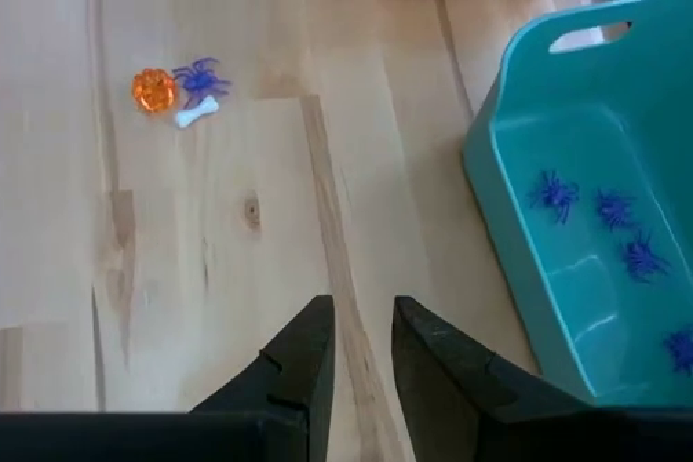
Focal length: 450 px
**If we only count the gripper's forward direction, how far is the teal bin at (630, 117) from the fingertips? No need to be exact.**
0.19 m

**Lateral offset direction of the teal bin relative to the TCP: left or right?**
right

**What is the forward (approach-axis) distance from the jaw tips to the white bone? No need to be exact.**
0.16 m

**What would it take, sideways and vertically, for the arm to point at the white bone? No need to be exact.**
0.09 m left / 0.04 m up

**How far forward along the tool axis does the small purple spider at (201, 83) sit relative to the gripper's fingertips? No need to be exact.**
0.17 m

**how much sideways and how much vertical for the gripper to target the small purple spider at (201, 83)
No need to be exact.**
0.08 m left / 0.05 m up

